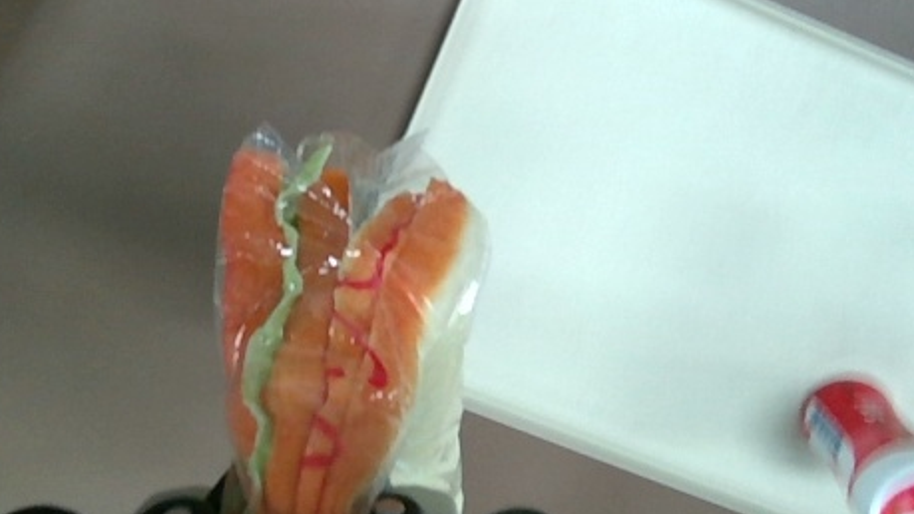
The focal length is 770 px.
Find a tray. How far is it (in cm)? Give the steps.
Position in the image: (715, 202)
Opposite edges: (636, 472), (824, 26)
Size in pixels = √((824 − 636)² + (472 − 26)²) = 484 px
True size ≈ 27.2 cm
Distance from the camera = focal length × true size / size in pixels = 770 × 27.2 / 484 = 43.3 cm
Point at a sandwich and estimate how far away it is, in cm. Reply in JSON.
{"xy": [343, 343], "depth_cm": 12.7}
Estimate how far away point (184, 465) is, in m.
0.474
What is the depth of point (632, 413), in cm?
44.6
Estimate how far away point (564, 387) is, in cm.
44.3
